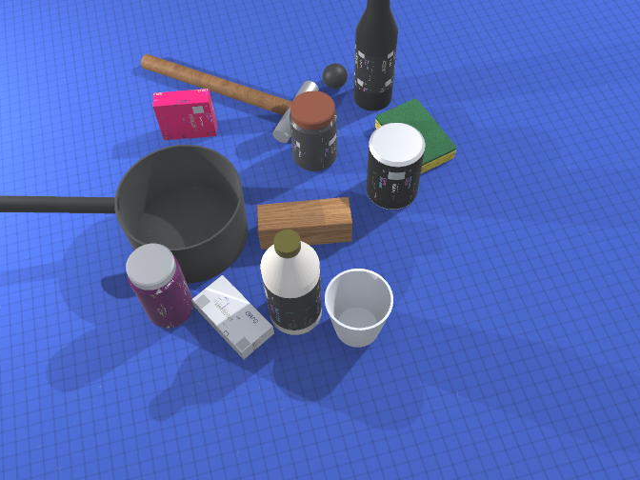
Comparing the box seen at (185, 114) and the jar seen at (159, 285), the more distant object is the box.
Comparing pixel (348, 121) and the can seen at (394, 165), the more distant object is pixel (348, 121).
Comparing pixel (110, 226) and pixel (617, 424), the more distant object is pixel (110, 226).
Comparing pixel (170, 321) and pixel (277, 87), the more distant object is pixel (277, 87).
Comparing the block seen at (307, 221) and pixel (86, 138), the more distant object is pixel (86, 138).
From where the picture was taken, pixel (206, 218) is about 1006 mm away.
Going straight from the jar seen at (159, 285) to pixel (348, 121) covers 432 mm.
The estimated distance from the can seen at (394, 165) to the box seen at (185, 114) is 335 mm.
